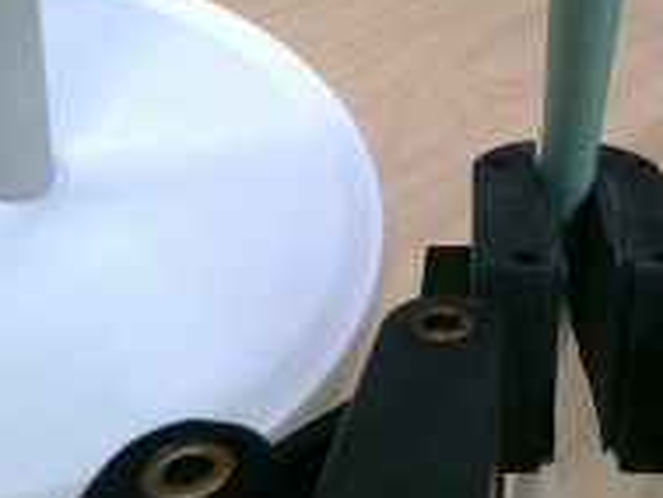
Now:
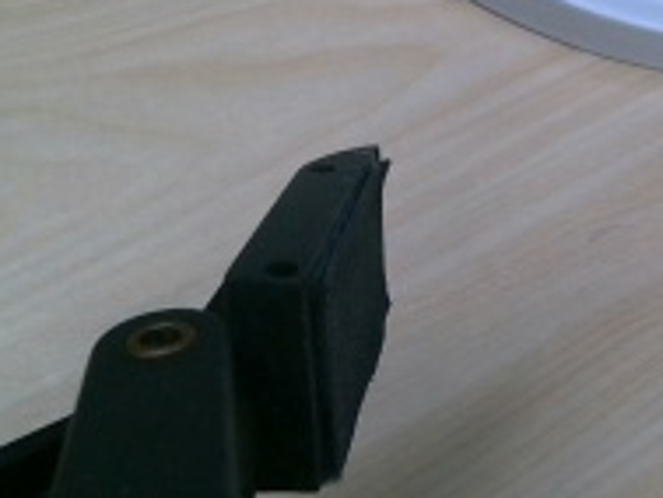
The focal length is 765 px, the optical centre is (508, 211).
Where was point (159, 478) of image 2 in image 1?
on the gripper
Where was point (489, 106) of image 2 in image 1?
out of view
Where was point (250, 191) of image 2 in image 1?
out of view
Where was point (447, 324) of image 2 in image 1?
out of view
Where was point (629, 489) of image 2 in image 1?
out of view
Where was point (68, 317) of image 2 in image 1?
out of view
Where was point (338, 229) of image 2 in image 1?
on the gripper
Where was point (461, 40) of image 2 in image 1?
out of view
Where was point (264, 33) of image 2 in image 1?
out of view
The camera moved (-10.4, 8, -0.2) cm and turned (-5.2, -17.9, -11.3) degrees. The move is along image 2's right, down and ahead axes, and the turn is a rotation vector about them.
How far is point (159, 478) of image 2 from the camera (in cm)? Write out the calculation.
In image 1: it moves with the camera, so can't triangulate
Depth by eye ≈ 5.5 cm
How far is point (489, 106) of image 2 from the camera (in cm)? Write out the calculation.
In image 1: out of view, so can't triangulate
Depth by eye ≈ 17.7 cm
